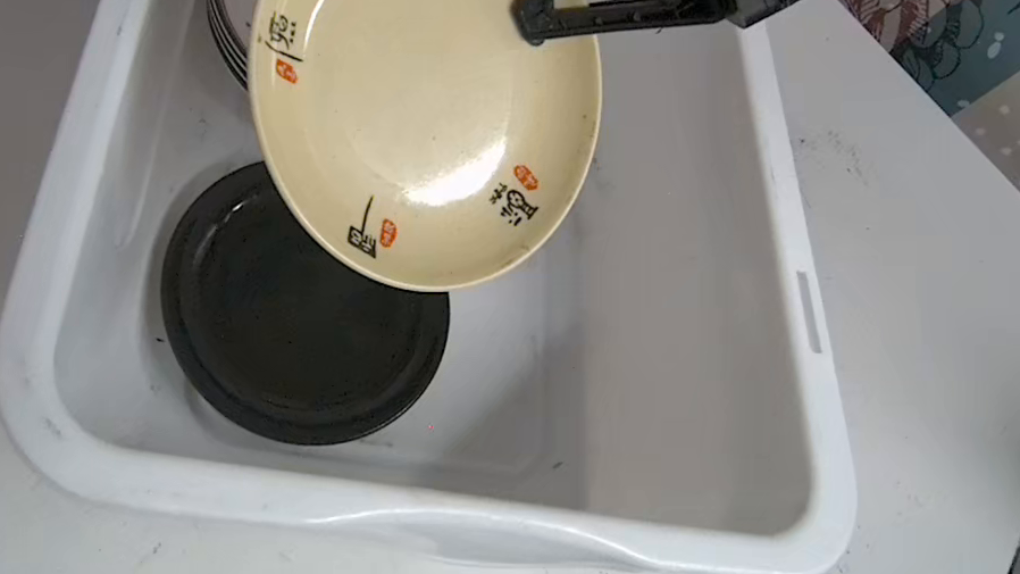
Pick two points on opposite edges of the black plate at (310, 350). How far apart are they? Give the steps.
Real size ≈ 14.4 cm
Edges: (171, 238), (407, 407)
Apparent size = sqrt((407 - 171)^2 + (407 - 238)^2) = 290 px
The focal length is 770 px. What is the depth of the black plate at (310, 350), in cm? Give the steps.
Depth = focal length * real size / apparent size = 770 * 14.4 / 290 = 38.2 cm
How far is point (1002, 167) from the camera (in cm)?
77.0
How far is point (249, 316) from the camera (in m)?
0.39
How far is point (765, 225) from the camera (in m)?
0.36
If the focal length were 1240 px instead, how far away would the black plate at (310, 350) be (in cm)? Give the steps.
Depth = focal length * real size / apparent size = 1240 * 14.4 / 290 = 61.6 cm
